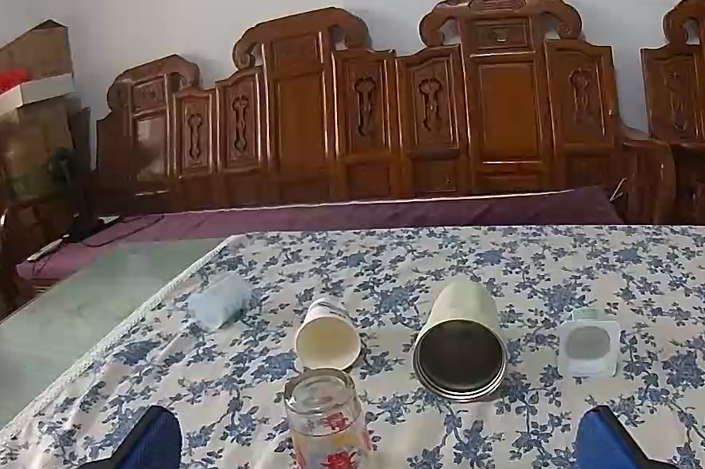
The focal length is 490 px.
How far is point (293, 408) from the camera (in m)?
0.346
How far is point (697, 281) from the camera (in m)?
0.610
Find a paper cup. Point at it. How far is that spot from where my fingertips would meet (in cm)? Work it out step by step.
Where the fingertips would meet: at (383, 410), depth ~ 12.9 cm
Paper cup: at (326, 341), depth ~ 53.8 cm
Forward = object depth - fingertip depth = 53.8 - 12.9 = 40.9 cm
Right of the fingertips ~ -6.0 cm
Down from the fingertips ~ 3.6 cm
Straight-line distance = sqrt(forward**2 + right**2 + down**2) = sqrt(40.9**2 + (-6.0)**2 + 3.6**2) = 41.5 cm
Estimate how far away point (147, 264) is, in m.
0.977
